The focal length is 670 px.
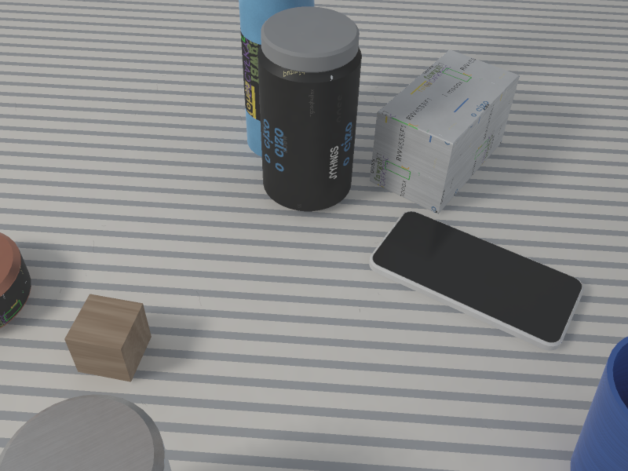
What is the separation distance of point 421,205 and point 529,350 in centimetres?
15.8

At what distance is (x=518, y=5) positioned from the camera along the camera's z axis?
2.721 feet

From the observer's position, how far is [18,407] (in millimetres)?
434

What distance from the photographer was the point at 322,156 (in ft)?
1.701

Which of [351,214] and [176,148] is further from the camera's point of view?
[176,148]

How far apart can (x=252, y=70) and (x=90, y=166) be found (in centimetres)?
17.3

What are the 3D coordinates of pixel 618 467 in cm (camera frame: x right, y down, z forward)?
(16.0, 12.2, 35.4)

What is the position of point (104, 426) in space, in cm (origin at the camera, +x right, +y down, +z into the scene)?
(-9.5, 8.7, 30.6)

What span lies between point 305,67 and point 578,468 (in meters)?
0.307

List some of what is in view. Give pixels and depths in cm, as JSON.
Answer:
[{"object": "block", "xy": [109, 337], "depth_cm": 42.7}, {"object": "phone", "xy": [479, 279], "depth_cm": 50.8}, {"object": "box", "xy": [441, 129], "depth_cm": 52.6}, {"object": "jar", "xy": [308, 106], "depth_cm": 48.3}]

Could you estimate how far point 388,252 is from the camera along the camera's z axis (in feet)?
1.721

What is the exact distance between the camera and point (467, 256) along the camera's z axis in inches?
20.61

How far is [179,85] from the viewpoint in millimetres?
692

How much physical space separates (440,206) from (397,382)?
17.2cm

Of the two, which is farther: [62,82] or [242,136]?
[62,82]

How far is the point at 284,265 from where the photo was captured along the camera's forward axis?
52.4 centimetres

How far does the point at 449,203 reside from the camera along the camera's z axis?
57.7 centimetres

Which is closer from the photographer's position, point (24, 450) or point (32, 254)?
point (24, 450)
